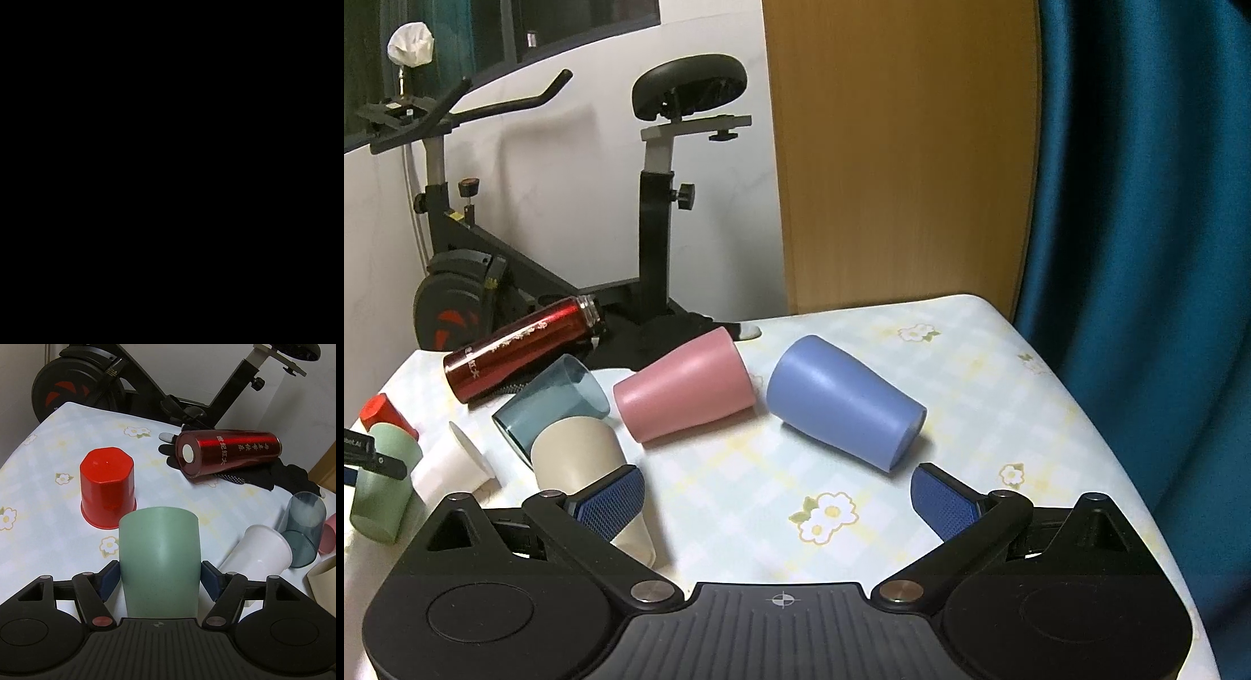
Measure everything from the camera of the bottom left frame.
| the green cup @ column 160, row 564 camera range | 11.7 cm |
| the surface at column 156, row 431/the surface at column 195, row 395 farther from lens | The surface at column 195, row 395 |
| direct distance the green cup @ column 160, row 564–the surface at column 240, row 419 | 98.7 cm |
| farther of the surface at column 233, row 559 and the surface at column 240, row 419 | The surface at column 240, row 419 |
